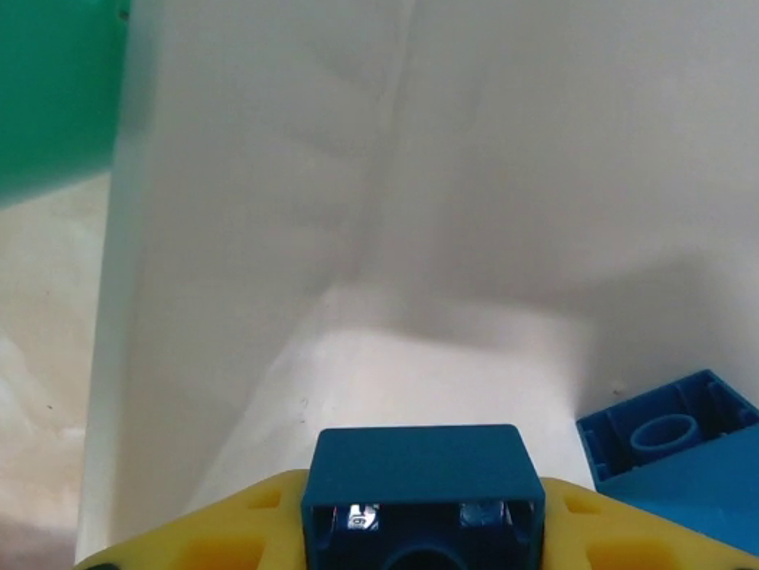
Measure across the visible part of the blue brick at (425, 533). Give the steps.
Real size ~ 3.0 cm
Opposite edges: (305, 533), (543, 533)
Size in the image = 543 - 305 = 238 px
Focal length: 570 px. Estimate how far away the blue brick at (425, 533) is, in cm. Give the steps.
Distance = focal length * real size / size in the image = 570 * 3.0 / 238 = 7.2 cm
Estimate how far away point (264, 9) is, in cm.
12.9
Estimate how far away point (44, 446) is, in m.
0.16
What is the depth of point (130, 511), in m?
0.16
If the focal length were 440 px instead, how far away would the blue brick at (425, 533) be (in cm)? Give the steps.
Distance = focal length * real size / size in the image = 440 * 3.0 / 238 = 5.5 cm
